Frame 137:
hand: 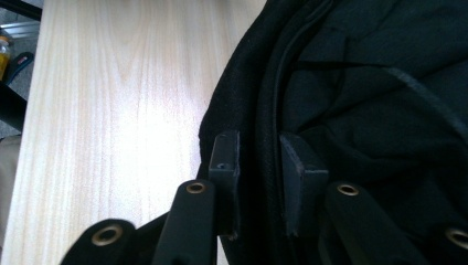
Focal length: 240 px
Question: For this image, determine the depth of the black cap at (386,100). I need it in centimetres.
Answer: 12cm

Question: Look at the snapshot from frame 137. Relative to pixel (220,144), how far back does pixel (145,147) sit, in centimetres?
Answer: 7cm

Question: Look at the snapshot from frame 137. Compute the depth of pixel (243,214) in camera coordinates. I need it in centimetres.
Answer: 8cm

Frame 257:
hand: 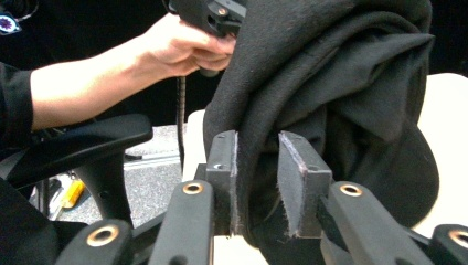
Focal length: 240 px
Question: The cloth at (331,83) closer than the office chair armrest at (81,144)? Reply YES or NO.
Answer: YES

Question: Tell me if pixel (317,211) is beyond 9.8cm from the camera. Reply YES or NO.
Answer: NO

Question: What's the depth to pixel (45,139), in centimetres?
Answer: 44cm

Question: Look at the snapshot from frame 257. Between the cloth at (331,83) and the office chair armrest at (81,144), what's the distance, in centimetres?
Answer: 43cm

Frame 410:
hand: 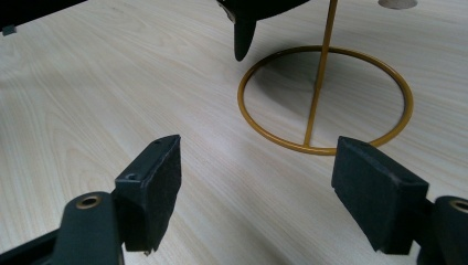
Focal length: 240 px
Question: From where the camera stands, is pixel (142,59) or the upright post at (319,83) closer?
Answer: The upright post at (319,83)

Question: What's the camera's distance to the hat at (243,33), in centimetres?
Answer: 17cm

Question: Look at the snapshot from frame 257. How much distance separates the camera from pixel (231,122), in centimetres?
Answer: 11cm

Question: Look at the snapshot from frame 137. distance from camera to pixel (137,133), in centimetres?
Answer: 16cm

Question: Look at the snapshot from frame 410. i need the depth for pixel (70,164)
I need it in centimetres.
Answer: 22cm

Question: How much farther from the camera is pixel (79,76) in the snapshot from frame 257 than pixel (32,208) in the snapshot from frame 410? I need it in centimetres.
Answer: 16cm

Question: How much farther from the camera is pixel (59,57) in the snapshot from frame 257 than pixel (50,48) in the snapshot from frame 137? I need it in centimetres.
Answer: 88cm

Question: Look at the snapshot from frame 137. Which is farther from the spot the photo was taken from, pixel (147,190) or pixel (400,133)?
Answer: Pixel (147,190)

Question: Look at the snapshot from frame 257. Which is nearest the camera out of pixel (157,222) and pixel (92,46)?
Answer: Pixel (157,222)

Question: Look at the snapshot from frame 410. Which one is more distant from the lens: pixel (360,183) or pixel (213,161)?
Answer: Pixel (213,161)

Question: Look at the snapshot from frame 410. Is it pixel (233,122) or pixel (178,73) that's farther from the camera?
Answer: Pixel (178,73)

